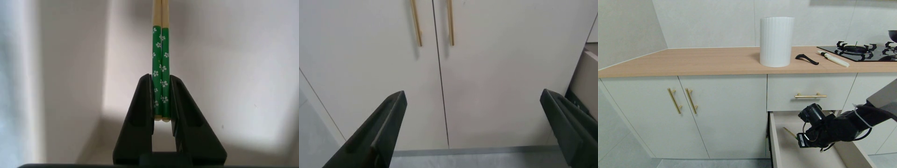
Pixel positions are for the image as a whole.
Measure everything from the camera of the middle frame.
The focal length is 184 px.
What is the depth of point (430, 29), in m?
0.446
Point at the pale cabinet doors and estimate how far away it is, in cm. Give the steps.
Location: (507, 73)
Edge pixels: (441, 74), (572, 74)
Size in pixels = 572 - 441 = 131 px
Real size ≈ 39.7 cm
Distance from the camera = focal length × real size / size in pixels = 184 × 39.7 / 131 = 55.8 cm
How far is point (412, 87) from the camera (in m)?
0.550
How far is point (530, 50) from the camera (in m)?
0.500
